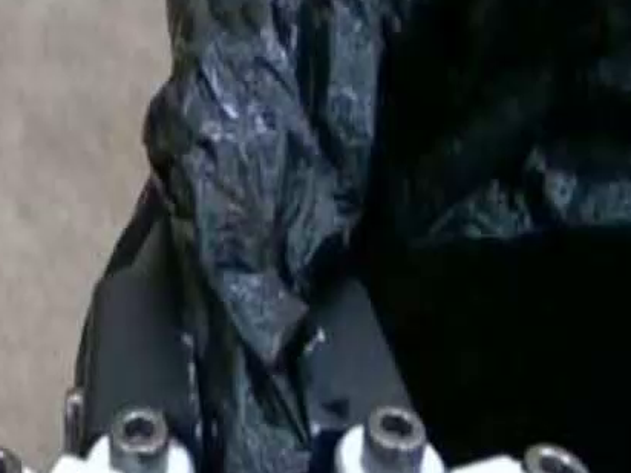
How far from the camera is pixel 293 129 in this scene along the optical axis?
0.376ft

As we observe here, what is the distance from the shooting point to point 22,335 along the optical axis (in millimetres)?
553

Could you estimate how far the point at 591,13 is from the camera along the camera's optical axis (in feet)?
0.544

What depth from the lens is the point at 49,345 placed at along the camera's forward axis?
0.560m

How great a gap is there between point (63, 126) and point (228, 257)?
0.695 meters

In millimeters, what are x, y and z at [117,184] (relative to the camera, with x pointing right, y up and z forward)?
(-195, 39, 723)

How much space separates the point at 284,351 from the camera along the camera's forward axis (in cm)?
10.0

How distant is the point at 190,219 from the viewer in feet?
0.343

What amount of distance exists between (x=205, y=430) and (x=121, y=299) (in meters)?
0.025

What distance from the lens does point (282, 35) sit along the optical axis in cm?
12.1

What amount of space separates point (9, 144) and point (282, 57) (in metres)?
0.641

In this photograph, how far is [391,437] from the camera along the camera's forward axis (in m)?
0.091

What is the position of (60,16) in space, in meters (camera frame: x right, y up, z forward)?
(-0.309, 0.204, 0.881)

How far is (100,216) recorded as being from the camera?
2.239 ft

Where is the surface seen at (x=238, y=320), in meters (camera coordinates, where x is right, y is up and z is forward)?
(-0.010, -0.008, 0.098)
